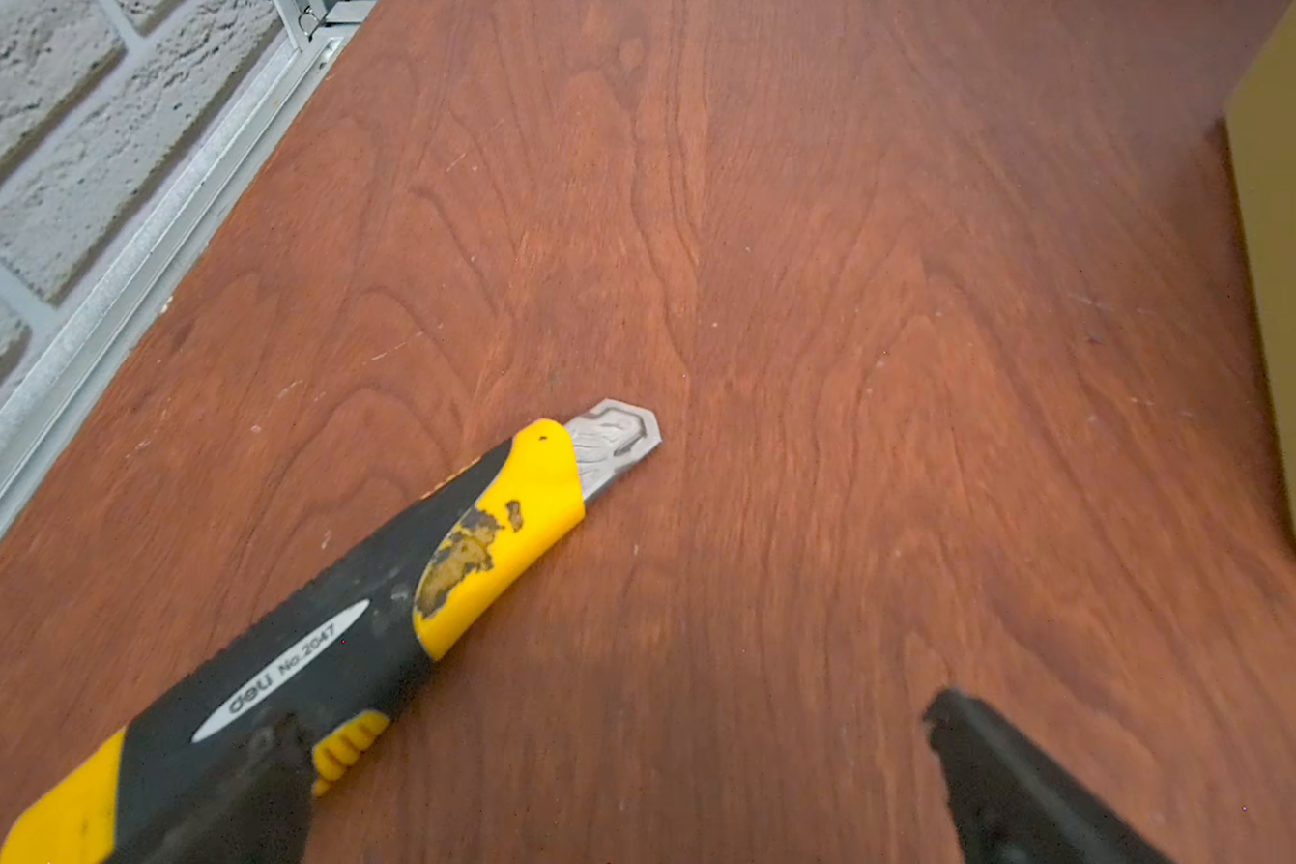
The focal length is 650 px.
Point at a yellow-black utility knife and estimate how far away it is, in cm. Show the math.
Position in the image: (339, 654)
Edge pixels: (276, 608), (376, 737)
Size in pixels = sqrt((376 - 276)^2 + (737 - 608)^2) = 163 px
Actual size: about 3.5 cm
Depth = focal length * actual size / size in pixels = 650 * 3.5 / 163 = 14.0 cm
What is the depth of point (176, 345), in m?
0.221
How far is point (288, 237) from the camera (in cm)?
25.0
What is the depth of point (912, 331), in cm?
20.2
